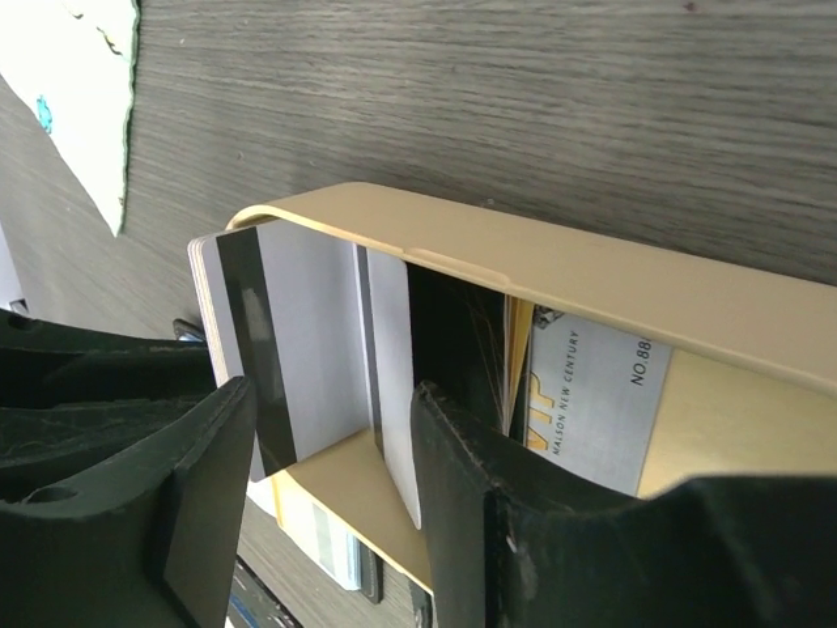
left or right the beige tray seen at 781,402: Right.
